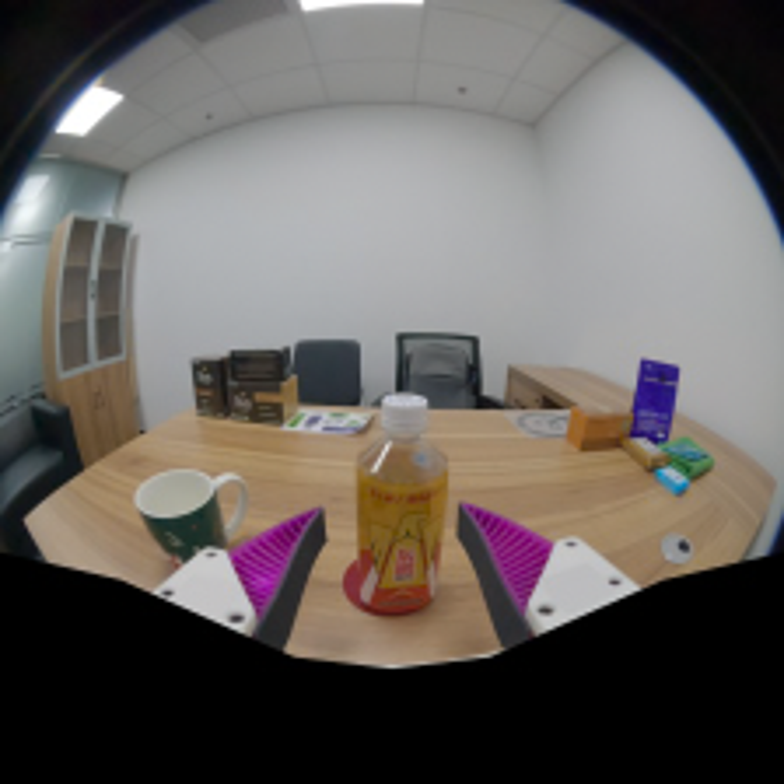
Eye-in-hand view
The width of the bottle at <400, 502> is 5.3 centimeters.
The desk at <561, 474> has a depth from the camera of 44.4 centimeters.
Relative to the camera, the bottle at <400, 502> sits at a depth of 16.7 centimeters.
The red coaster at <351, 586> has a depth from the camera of 22.9 centimeters.
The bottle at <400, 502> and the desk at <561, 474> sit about 40.0 centimeters from each other.
